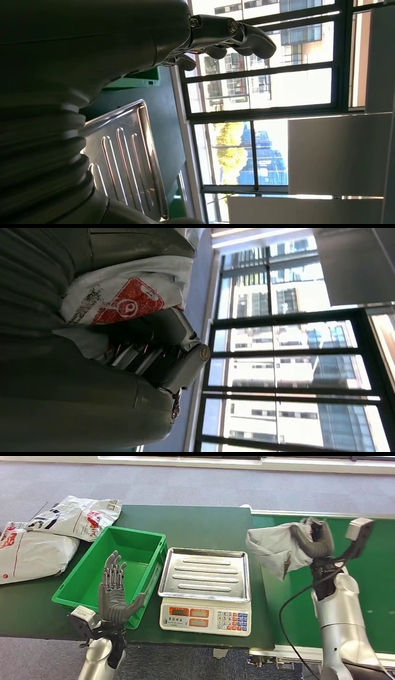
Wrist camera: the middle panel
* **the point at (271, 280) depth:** 2.6m
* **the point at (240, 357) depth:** 2.3m
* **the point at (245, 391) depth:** 2.1m
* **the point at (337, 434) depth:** 1.7m
